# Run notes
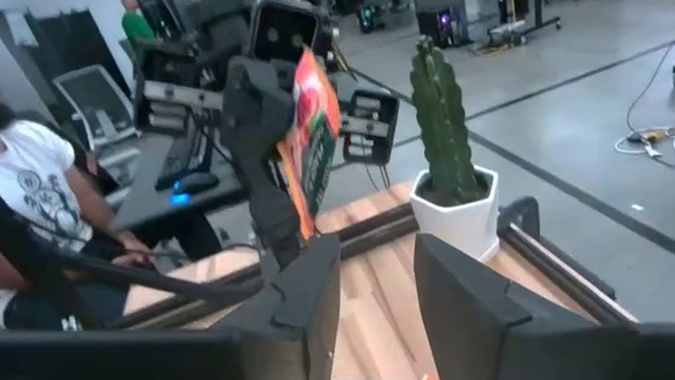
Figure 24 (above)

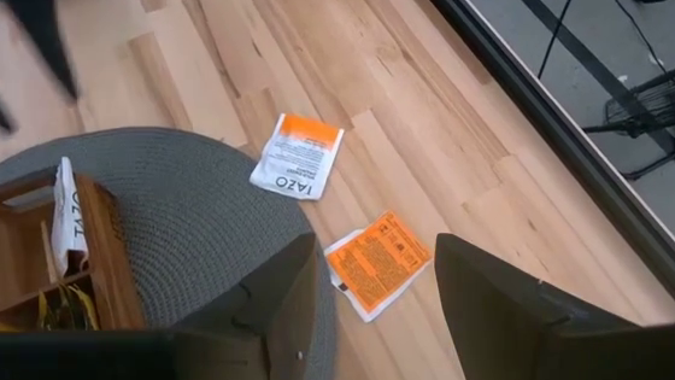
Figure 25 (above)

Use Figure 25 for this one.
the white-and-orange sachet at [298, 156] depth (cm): 34.9
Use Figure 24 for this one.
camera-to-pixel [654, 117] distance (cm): 241.0
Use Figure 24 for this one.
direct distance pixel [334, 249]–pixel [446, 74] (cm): 48.4
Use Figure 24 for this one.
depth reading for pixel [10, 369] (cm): 3.5
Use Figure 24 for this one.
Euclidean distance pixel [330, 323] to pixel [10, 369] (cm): 5.3
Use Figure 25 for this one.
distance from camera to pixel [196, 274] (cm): 31.8
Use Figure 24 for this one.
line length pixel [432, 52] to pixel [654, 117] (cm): 269.0
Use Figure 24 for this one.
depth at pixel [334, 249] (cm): 9.2
